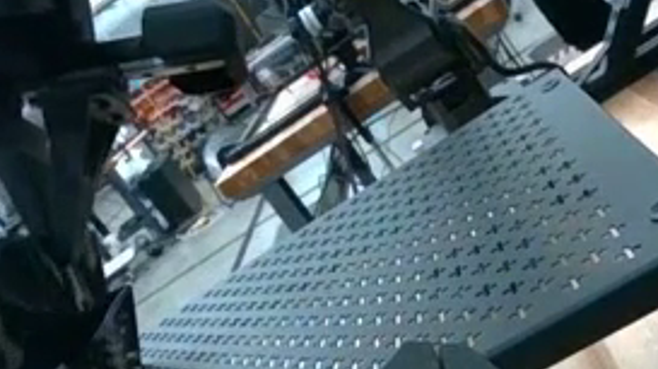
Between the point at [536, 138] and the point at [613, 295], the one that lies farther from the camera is the point at [536, 138].
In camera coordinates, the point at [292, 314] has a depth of 0.330 metres.
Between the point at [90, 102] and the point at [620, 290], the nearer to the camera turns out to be the point at [620, 290].
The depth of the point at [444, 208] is 0.325 metres.
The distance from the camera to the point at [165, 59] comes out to 0.349 metres.
